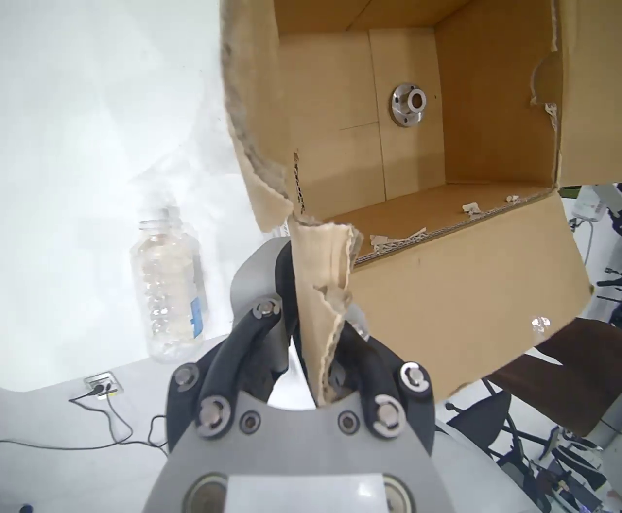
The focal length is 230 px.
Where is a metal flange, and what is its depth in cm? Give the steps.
Position in the image: (409, 105)
Opposite edges: (399, 126), (414, 84)
Size in the image = sqrt((414 - 399)^2 + (126 - 84)^2) = 45 px
Actual size: about 6.0 cm
Depth = focal length * actual size / size in the image = 230 * 6.0 / 45 = 30.7 cm
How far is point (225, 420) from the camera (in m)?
0.058
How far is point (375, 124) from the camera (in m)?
0.314
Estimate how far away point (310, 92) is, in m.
0.282
